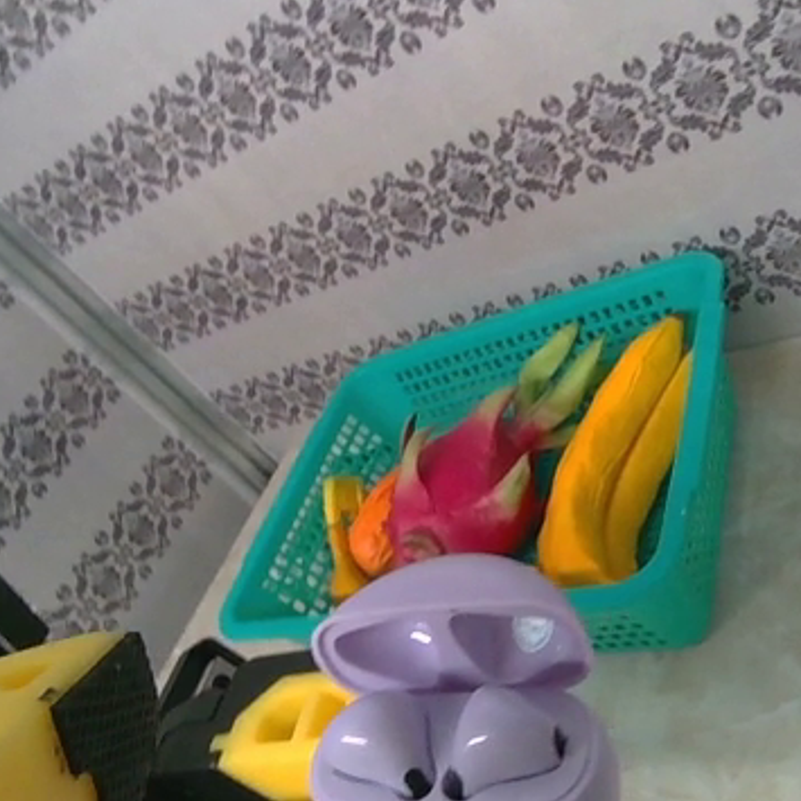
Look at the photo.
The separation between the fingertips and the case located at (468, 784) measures 48 millimetres.
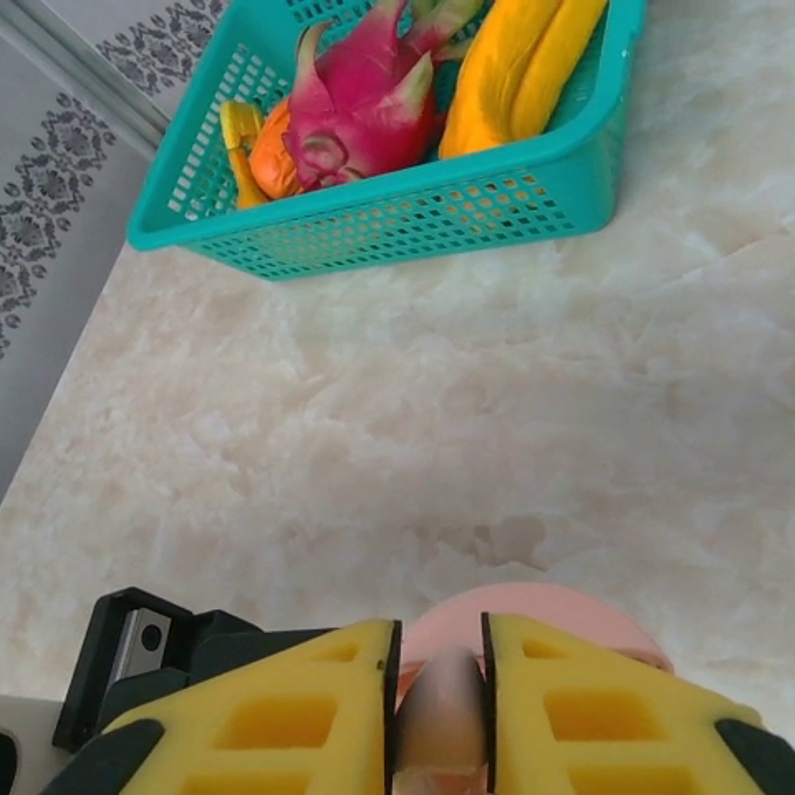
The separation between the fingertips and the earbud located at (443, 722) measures 12 millimetres.
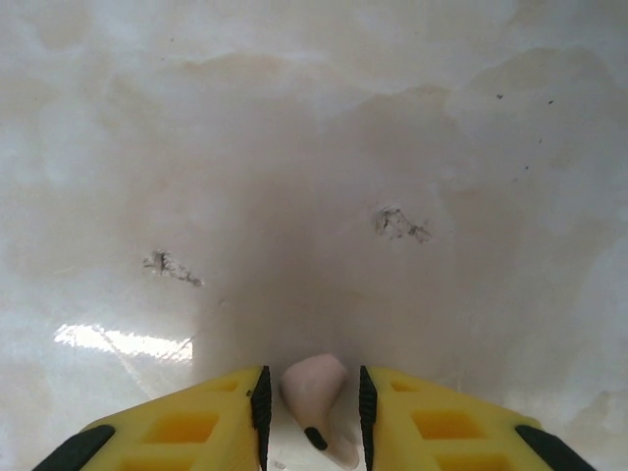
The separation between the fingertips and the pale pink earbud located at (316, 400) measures 3 millimetres.
